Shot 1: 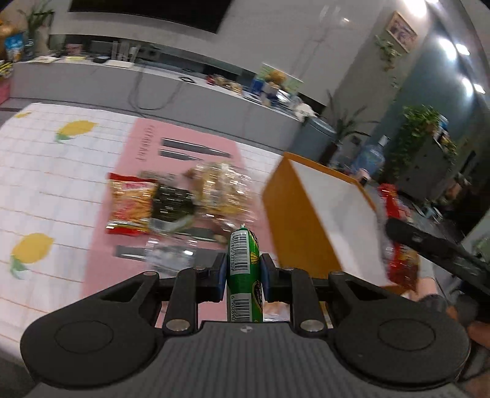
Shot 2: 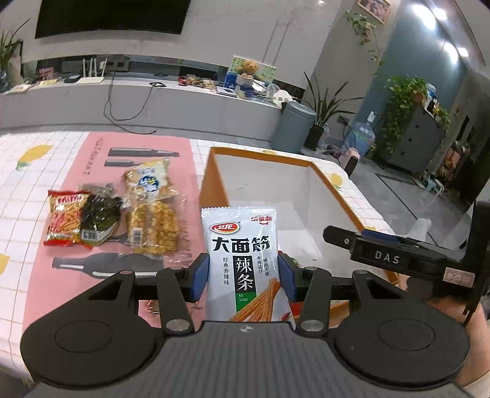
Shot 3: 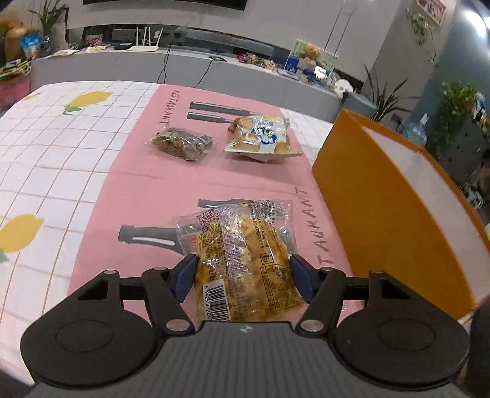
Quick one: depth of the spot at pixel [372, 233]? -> about 21.1 centimetres
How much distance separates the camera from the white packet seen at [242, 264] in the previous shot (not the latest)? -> about 13.1 centimetres
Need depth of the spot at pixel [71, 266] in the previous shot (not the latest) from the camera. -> about 24.1 centimetres
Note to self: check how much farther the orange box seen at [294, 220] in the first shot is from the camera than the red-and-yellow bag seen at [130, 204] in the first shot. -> about 5.7 centimetres
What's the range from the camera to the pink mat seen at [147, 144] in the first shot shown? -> about 45.2 centimetres
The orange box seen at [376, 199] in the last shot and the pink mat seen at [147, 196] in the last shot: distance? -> about 24.1 centimetres
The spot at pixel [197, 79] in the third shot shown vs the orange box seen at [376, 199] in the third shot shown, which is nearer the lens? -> the orange box seen at [376, 199] in the third shot shown
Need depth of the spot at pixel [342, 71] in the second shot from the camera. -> about 176.8 centimetres
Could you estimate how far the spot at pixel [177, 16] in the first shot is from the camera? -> about 108.3 centimetres
